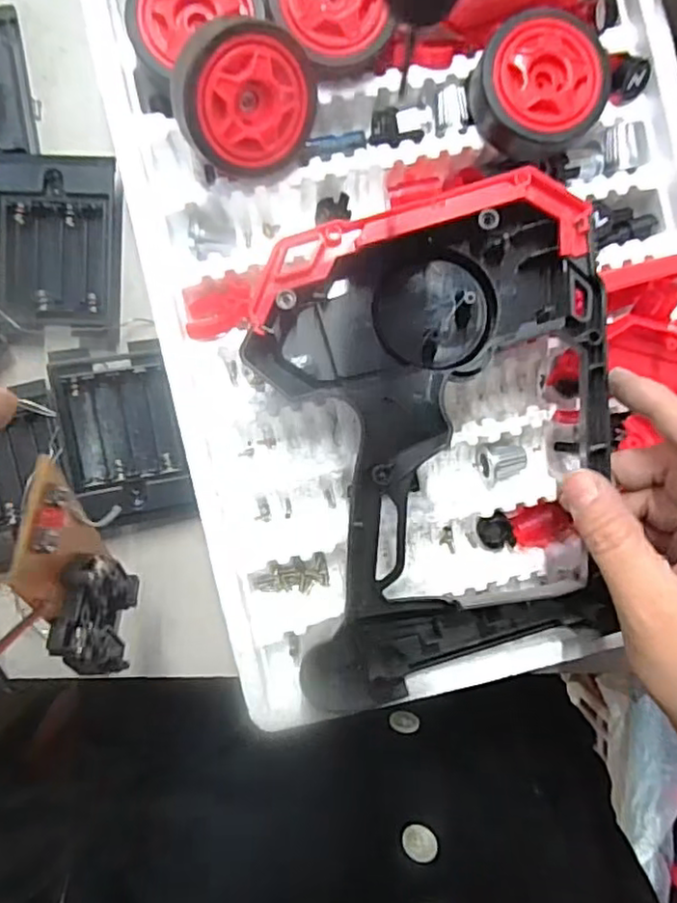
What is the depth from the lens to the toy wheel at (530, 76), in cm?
28.5
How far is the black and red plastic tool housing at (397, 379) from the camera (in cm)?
27.1
